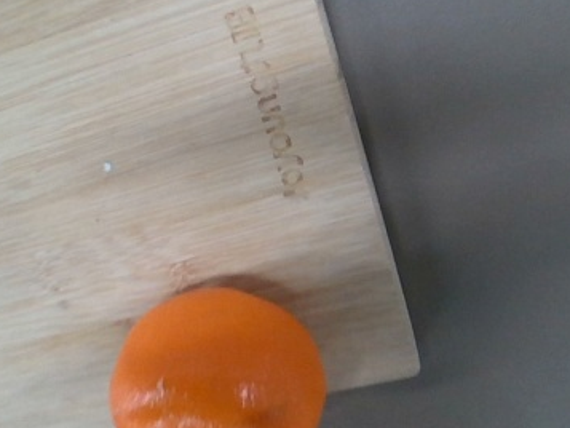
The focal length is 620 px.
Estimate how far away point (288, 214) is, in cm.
23.0
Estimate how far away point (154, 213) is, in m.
0.236
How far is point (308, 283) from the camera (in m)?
0.240
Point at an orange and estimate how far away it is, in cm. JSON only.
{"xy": [217, 385], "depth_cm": 19.5}
